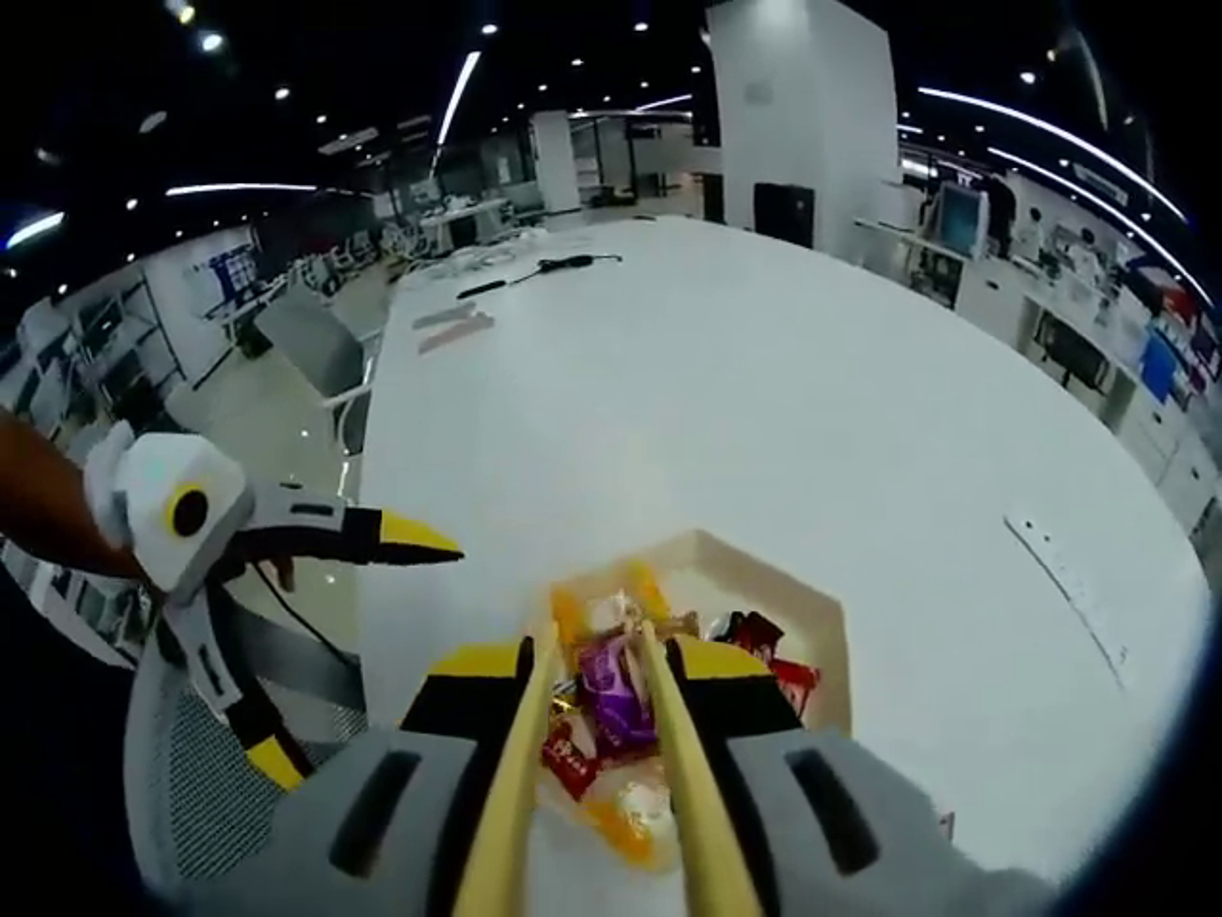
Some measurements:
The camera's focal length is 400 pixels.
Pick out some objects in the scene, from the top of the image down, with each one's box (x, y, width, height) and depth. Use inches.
gray mesh chair: [256, 285, 126, 170]; 43.1 in
purple wrapped candy: [579, 636, 78, 121]; 7.3 in
red wrapped candy: [769, 659, 52, 57]; 7.7 in
red wrapped candy: [542, 720, 56, 80]; 6.8 in

